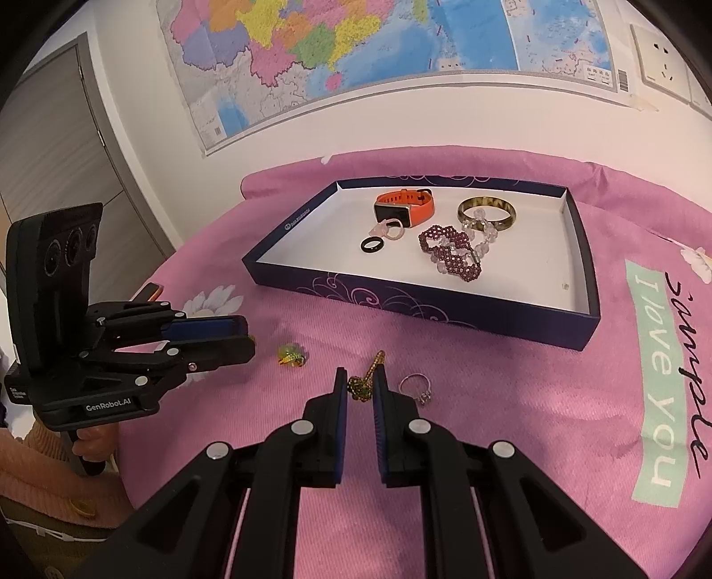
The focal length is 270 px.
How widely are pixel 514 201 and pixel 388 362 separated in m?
0.23

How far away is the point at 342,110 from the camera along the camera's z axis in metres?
0.36

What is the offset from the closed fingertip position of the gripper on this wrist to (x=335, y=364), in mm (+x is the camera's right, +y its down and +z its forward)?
(-16, 0, 48)

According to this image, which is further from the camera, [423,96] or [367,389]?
[423,96]

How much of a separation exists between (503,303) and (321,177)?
0.42m

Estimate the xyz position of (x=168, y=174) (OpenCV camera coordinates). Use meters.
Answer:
(-0.774, -0.549, 0.818)

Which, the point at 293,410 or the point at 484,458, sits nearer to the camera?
the point at 484,458

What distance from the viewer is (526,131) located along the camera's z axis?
0.808 ft

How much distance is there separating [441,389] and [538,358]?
6.3cm

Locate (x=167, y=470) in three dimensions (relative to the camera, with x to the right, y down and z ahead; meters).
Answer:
(-0.143, 0.121, 0.140)

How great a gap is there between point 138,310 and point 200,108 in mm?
674

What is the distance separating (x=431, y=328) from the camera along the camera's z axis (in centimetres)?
17.5

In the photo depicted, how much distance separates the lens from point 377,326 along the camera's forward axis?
0.19 meters

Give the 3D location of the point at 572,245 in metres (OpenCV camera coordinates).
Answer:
(0.189, -0.055, 0.180)

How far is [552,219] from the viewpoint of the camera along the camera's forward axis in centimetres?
21.8

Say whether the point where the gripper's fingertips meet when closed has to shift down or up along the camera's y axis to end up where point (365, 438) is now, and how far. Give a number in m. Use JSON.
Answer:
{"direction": "down", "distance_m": 0.034}

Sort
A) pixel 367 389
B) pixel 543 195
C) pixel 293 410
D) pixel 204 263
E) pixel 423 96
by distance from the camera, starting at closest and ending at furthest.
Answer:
pixel 367 389 < pixel 293 410 < pixel 543 195 < pixel 423 96 < pixel 204 263

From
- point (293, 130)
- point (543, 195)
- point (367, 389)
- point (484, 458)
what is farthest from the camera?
point (293, 130)

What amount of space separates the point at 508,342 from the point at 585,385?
5.9cm

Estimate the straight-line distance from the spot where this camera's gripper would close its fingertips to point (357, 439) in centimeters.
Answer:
3.6

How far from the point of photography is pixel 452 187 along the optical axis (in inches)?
10.93

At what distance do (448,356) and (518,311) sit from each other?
0.05 meters

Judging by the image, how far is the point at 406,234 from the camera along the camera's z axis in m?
0.26

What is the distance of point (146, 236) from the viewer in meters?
1.06

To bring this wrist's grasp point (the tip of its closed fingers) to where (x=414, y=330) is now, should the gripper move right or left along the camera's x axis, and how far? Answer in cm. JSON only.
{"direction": "right", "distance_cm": 3.6}

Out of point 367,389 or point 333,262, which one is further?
point 333,262

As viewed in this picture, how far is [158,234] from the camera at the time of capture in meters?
1.12
